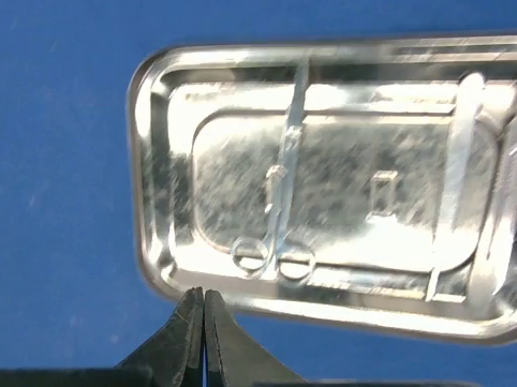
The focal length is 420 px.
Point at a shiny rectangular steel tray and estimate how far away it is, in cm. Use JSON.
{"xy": [351, 182], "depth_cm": 24.3}
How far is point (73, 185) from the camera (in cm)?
30.1
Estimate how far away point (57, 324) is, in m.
0.345
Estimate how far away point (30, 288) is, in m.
0.343
